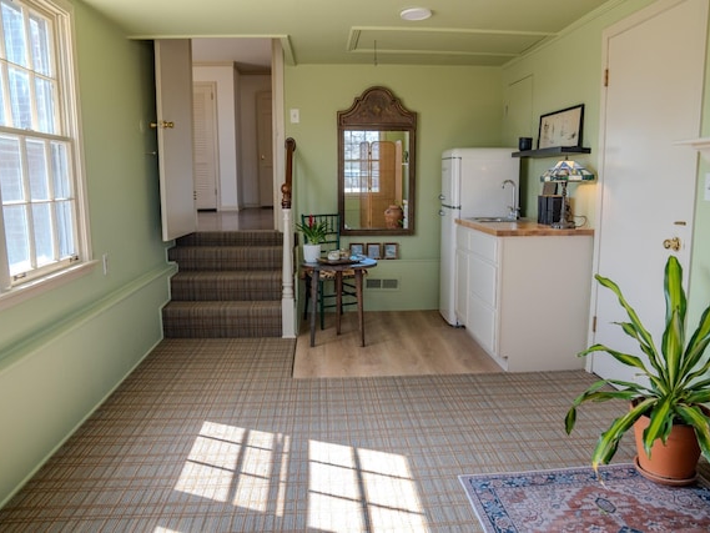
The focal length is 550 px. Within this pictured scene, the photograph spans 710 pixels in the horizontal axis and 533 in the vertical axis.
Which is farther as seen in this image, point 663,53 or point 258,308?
point 258,308

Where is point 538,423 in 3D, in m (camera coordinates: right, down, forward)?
(0.95, 0.81, 2.83)

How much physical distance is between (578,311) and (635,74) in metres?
1.46

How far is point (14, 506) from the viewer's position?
216 cm

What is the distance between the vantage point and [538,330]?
141 inches

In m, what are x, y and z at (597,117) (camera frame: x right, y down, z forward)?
(1.49, -0.92, 3.39)

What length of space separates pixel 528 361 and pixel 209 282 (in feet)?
8.47

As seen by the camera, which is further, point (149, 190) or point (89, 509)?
point (149, 190)

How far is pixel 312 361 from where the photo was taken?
382cm

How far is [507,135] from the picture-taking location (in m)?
4.97

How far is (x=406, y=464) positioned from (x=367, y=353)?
1567mm

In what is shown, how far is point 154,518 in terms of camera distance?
2.07 meters

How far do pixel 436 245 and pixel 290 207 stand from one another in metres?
1.64

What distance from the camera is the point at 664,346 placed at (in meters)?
2.32

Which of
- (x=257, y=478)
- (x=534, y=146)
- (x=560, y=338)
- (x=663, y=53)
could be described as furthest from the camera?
(x=534, y=146)

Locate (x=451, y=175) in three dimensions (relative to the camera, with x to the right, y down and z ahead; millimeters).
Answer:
(799, -757, 4580)

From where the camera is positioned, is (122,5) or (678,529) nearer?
(678,529)

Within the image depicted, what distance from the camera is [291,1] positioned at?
3.08m

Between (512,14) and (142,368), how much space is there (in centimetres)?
324

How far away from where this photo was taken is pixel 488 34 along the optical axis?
384cm

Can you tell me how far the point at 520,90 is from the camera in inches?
182

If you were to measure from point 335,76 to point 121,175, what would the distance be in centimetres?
218

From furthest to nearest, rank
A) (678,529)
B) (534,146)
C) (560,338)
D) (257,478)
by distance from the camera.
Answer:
1. (534,146)
2. (560,338)
3. (257,478)
4. (678,529)
